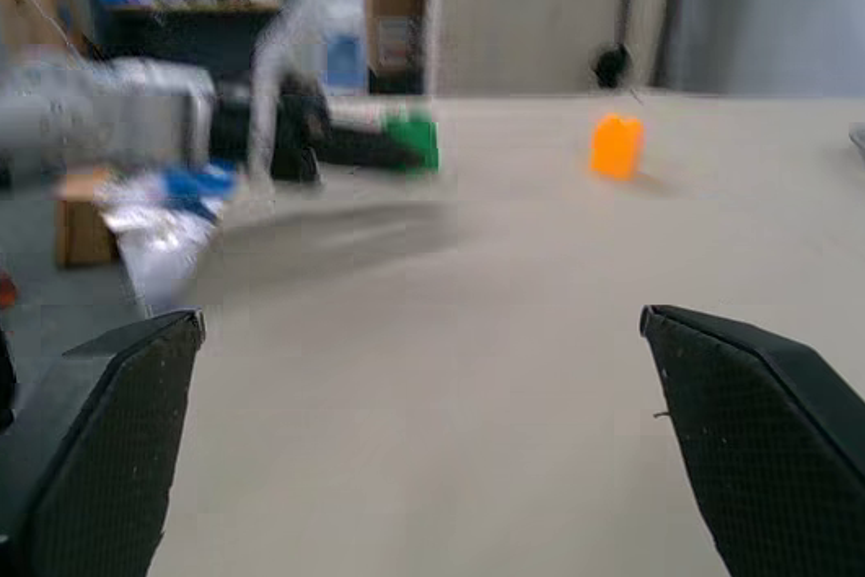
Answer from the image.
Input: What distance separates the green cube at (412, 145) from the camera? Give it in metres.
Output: approximately 0.437 metres
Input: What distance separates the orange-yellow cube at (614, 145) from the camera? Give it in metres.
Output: approximately 0.527 metres
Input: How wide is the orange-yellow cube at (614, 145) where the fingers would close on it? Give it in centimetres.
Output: approximately 4.2 centimetres
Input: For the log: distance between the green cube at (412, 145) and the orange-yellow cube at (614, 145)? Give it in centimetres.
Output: approximately 19.2 centimetres
